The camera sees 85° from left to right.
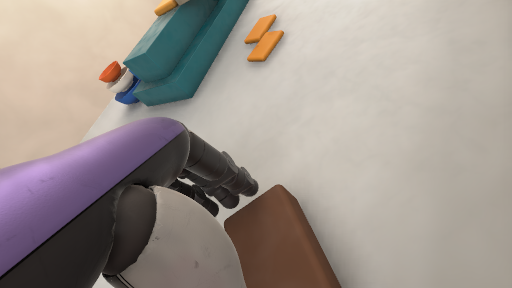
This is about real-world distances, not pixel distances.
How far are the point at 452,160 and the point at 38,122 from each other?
95.45 inches

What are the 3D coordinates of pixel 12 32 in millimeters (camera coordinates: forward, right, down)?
(1870, -1630, -746)

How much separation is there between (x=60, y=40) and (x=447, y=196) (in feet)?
8.451

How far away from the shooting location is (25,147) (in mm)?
1913

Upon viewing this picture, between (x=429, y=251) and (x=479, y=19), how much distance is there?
0.311 metres

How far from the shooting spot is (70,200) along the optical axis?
0.310 feet

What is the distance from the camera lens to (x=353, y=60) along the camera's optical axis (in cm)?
45.2

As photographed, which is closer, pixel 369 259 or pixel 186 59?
pixel 369 259

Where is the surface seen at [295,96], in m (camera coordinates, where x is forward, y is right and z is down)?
(0.483, 0.068, -0.082)

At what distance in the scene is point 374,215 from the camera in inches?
11.64

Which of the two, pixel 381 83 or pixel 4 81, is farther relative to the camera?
pixel 4 81

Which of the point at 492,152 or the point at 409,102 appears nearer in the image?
the point at 492,152

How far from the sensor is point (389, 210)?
0.952ft

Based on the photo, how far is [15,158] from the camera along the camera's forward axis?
1.872 metres

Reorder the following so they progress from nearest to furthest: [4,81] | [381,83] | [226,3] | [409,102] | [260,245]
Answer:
1. [260,245]
2. [409,102]
3. [381,83]
4. [226,3]
5. [4,81]

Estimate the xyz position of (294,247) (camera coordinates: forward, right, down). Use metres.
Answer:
(0.271, 0.037, 0.100)

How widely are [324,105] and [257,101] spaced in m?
0.151

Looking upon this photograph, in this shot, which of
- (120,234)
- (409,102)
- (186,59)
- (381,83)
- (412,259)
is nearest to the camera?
(120,234)

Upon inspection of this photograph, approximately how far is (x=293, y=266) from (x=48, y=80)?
240.2 cm

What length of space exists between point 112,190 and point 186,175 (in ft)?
0.646

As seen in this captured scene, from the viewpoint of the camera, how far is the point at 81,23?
2.187 metres

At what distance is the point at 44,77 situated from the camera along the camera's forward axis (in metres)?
2.001

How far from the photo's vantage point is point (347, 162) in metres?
0.351
